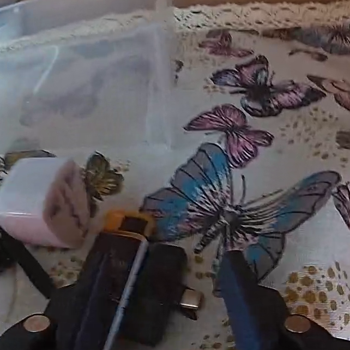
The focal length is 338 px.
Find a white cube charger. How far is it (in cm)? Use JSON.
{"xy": [42, 207], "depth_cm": 12.7}
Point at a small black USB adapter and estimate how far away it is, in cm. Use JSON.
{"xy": [157, 292], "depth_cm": 12.2}
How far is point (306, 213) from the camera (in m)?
0.125
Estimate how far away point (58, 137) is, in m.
0.202
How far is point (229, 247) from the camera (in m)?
0.140
